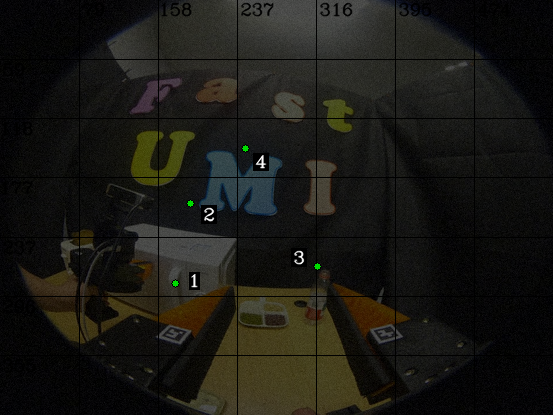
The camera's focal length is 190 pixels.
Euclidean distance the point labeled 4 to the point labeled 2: 37.7 centimetres.
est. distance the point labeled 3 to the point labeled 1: 66.7 centimetres.
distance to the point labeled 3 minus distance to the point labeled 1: 51.2 centimetres.
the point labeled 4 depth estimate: 82.0 centimetres.
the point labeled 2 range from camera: 76.0 centimetres.
